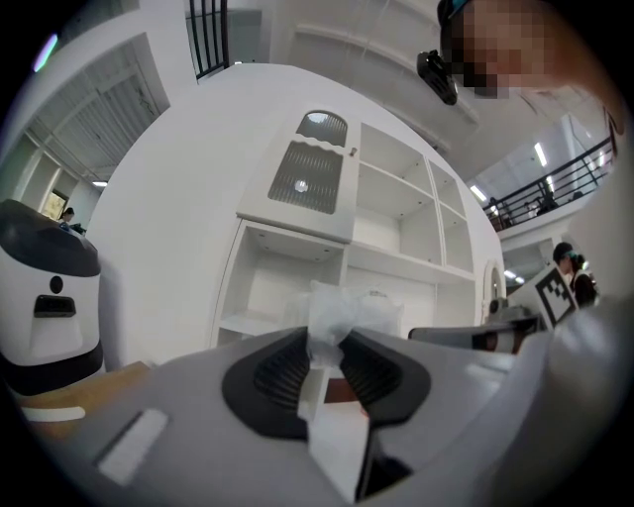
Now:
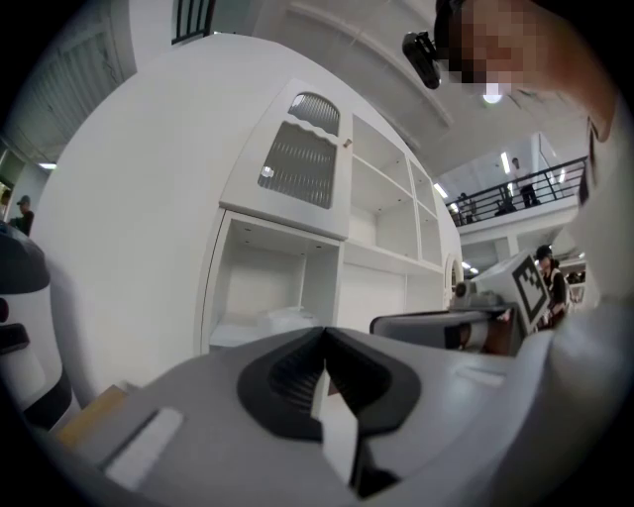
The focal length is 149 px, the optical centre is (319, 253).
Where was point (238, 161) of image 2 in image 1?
[252, 179]
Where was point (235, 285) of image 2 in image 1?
[256, 286]
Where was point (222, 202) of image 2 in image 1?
[238, 212]
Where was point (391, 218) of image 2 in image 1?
[414, 222]
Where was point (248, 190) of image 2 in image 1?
[259, 202]
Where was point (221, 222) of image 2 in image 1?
[237, 229]
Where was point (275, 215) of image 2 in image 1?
[282, 221]
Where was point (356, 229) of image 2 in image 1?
[374, 234]
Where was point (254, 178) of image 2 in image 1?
[264, 192]
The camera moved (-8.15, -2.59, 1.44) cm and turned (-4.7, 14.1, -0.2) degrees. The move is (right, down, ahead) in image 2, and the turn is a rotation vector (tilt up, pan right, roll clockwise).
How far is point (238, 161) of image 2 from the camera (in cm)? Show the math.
Match in image 1: (252, 179)
Lens distortion: too large to triangulate
Depth by eye ≈ 27.0 cm
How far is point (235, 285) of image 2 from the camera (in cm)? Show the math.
Match in image 1: (256, 286)
Lens distortion: too large to triangulate
Depth by eye ≈ 46.0 cm
